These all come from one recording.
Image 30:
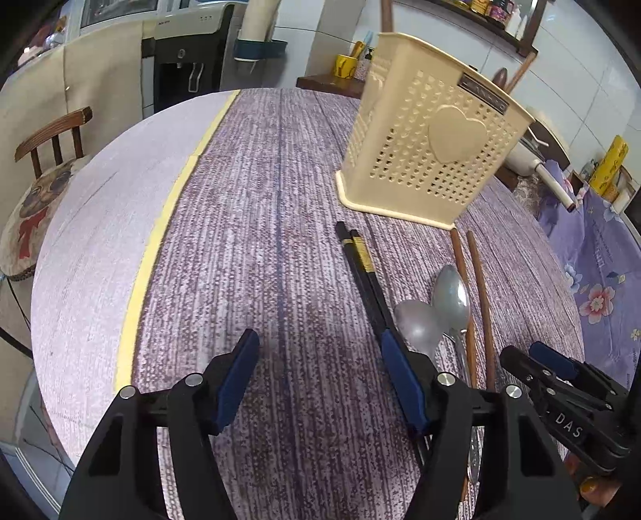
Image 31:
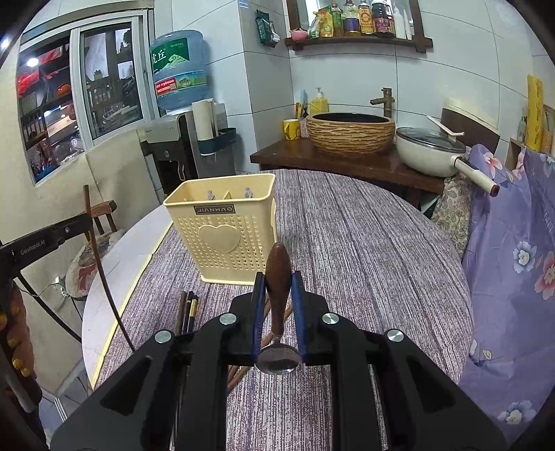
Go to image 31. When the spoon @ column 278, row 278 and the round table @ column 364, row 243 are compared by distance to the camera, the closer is the spoon.
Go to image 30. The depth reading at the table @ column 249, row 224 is 17.3 centimeters.
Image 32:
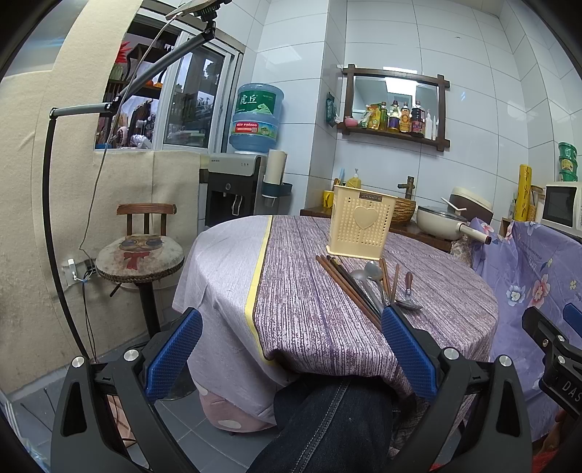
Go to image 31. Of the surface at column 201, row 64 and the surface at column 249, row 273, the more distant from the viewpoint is the surface at column 201, row 64.
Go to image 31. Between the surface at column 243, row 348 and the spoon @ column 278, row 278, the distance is 5.4 centimeters.
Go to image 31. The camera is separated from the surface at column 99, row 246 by 62.1 centimeters.
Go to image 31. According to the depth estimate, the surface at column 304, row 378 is 19.7 centimeters from the camera.
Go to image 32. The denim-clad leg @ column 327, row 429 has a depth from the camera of 17.5 centimeters.
